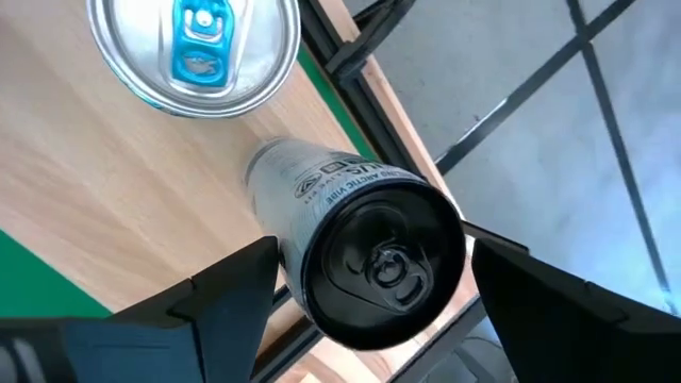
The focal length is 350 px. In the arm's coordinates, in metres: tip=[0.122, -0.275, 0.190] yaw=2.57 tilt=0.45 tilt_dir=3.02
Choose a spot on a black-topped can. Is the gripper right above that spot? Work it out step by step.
Black-topped can: at (365, 223)
Going straight down, the gripper lands at: (377, 252)
Gap right in the image ≈ -0.008 m
Gap up in the image ≈ 0.012 m
Image right, in the arm's axes = (cos(yaw), sin(yaw)) = (cos(2.57), sin(2.57)) = (-0.841, 0.541)
Image up, in the arm's axes = (-sin(yaw), cos(yaw)) = (-0.541, -0.841)
Move = gap right × image right + gap up × image up = -0.008 × (-0.841, 0.541) + 0.012 × (-0.541, -0.841) = (0.000, -0.014) m
Goal = tip + move = (0.122, -0.275) + (0.000, -0.014) = (0.122, -0.289) m
Length of the move = √(0.000² + (-0.014)²) = 0.014 m
Lined up (within 0.02 m)? 0.014 < 0.02, so yes
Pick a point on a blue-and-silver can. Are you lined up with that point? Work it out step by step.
Blue-and-silver can: at (199, 53)
Going straight down, the gripper lands at: (377, 252)
Gap right in the image ≈ -0.046 m
Gap up in the image ≈ 0.074 m
Image right, in the arm's axes = (cos(yaw), sin(yaw)) = (cos(2.57), sin(2.57)) = (-0.841, 0.541)
Image up, in the arm's axes = (-sin(yaw), cos(yaw)) = (-0.541, -0.841)
Move = gap right × image right + gap up × image up = -0.046 × (-0.841, 0.541) + 0.074 × (-0.541, -0.841) = (-0.001, -0.087) m
Goal = tip + move = (0.122, -0.275) + (-0.001, -0.087) = (0.121, -0.362) m
Length of the move = √((-0.001)² + (-0.087)²) = 0.087 m
Lined up (within 0.02 m)? 0.087 ≥ 0.02, so no
